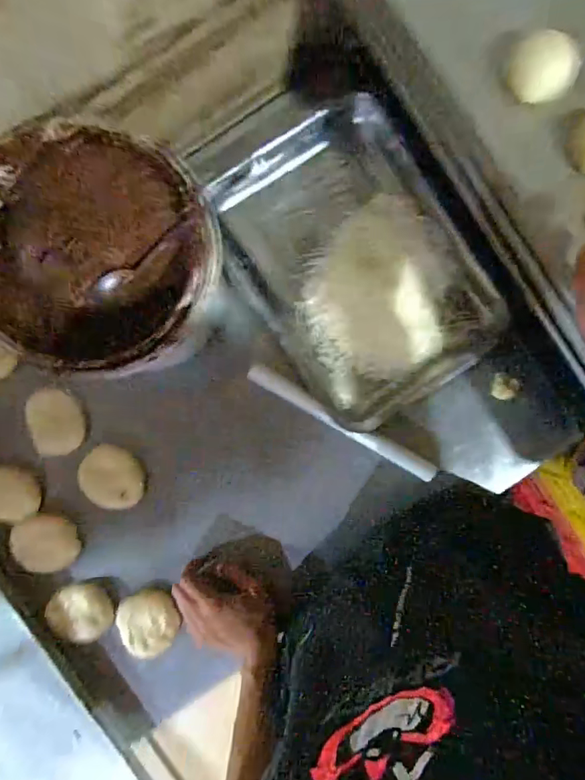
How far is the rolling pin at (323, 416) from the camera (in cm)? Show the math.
Endpoints: (249, 368), (435, 478)
Physical span ~ 25.8 cm
Span in pixels = sqrt((435 - 249)**2 + (478 - 368)**2) = 216 px
Focal length ~ 490 px
Depth = focal length * physical span / span in pixels = 490 * 25.8 / 216 = 58.5 cm
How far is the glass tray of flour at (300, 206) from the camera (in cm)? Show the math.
Endpoints: (251, 109), (431, 394)
Physical span ~ 40.7 cm
Span in pixels = sqrt((431 - 251)**2 + (394 - 109)**2) = 337 px
Depth = focal length * physical span / span in pixels = 490 * 40.7 / 337 = 59.2 cm
